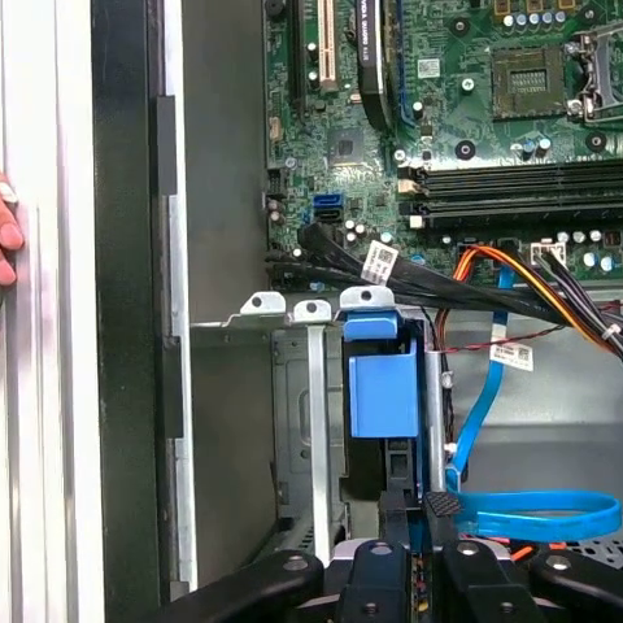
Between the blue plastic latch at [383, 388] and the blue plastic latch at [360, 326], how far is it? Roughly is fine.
2 cm.

